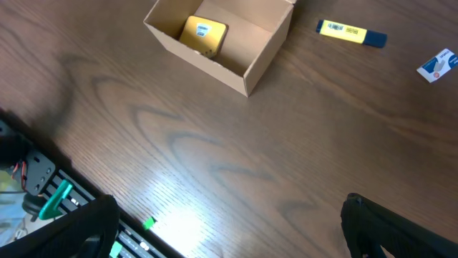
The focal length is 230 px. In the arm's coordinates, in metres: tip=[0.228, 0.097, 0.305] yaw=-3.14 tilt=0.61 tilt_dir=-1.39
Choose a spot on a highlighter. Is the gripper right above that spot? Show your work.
Highlighter: at (331, 29)
Going straight down, the gripper lands at: (250, 179)
Gap right in the picture ≈ 0.148 m
Gap up in the picture ≈ 0.264 m
Picture right, in the arm's axes = (cos(yaw), sin(yaw)) = (cos(-3.14), sin(-3.14)) = (-1.000, -0.002)
Picture up, in the arm's axes = (-sin(yaw), cos(yaw)) = (0.002, -1.000)
Move = gap right × picture right + gap up × picture up = 0.148 × (-1.000, -0.002) + 0.264 × (0.002, -1.000) = (-0.147, -0.264) m
Goal = tip + move = (0.228, 0.097) + (-0.147, -0.264) = (0.081, -0.167) m
Distance to move = √((-0.147)² + (-0.264)²) = 0.302 m
Lined up (within 0.02 m)? 0.302 ≥ 0.02, so no
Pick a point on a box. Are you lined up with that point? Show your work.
Box: at (256, 18)
Going straight down, the gripper lands at: (250, 179)
Gap right in the picture ≈ 0.015 m
Gap up in the picture ≈ 0.288 m
Picture right, in the arm's axes = (cos(yaw), sin(yaw)) = (cos(-3.14), sin(-3.14)) = (-1.000, -0.002)
Picture up, in the arm's axes = (-sin(yaw), cos(yaw)) = (0.002, -1.000)
Move = gap right × picture right + gap up × picture up = 0.015 × (-1.000, -0.002) + 0.288 × (0.002, -1.000) = (-0.014, -0.288) m
Goal = tip + move = (0.228, 0.097) + (-0.014, -0.288) = (0.214, -0.191) m
Distance to move = √((-0.014)² + (-0.288)²) = 0.288 m
Lined up (within 0.02 m)? 0.288 ≥ 0.02, so no
